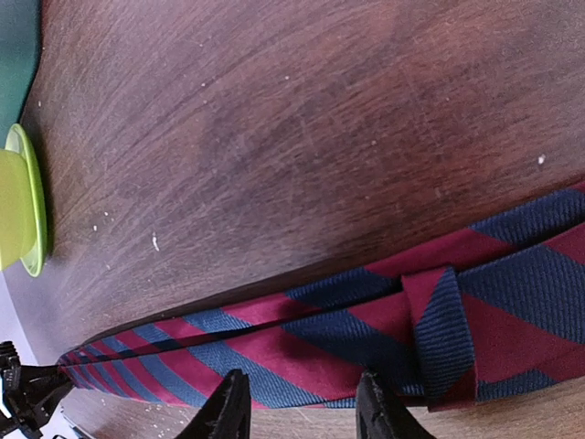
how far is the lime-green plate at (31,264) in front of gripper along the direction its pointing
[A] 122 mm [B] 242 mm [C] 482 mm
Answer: A
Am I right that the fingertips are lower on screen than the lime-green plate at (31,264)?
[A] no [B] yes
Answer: B
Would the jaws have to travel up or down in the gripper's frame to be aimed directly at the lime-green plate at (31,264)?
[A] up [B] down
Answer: B
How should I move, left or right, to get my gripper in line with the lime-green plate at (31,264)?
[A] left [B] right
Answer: A
